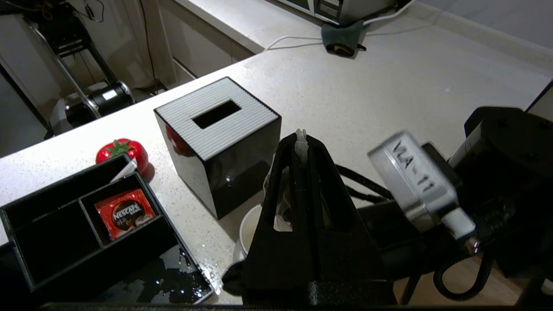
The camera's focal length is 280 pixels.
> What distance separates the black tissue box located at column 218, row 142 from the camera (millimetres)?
367 mm.
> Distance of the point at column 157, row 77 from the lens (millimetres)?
1812 mm.
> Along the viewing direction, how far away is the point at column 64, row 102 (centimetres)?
150.5 cm.
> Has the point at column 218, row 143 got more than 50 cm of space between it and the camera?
No.
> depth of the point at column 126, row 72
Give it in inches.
68.2 in.
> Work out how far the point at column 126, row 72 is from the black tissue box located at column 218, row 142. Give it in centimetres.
168.8 cm.
